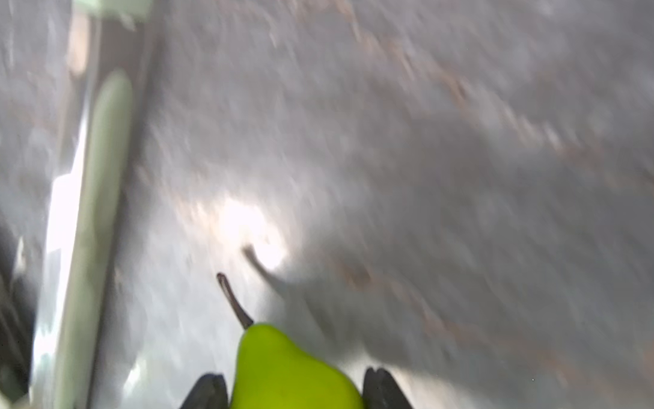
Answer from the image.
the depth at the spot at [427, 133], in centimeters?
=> 9.3
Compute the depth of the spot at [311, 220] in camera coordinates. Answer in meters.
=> 0.104
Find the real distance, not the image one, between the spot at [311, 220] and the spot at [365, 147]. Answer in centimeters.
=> 2.3
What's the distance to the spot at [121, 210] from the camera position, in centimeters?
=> 11.6
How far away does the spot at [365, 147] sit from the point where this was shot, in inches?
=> 3.8
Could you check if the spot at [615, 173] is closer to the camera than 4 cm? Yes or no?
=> no
